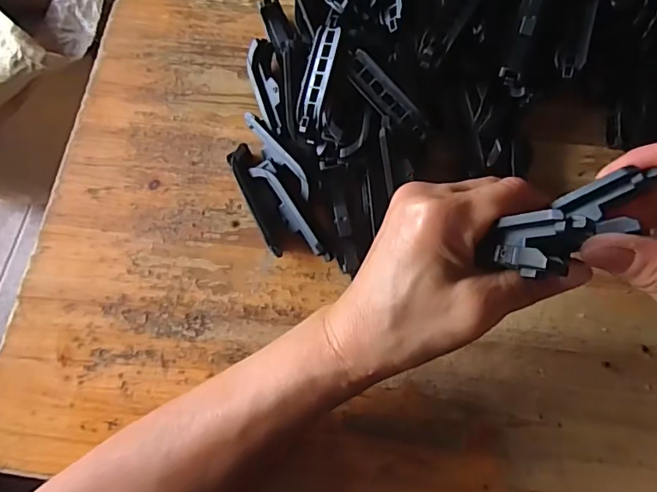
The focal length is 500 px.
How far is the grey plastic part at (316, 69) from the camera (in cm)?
30.5
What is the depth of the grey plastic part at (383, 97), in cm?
29.9
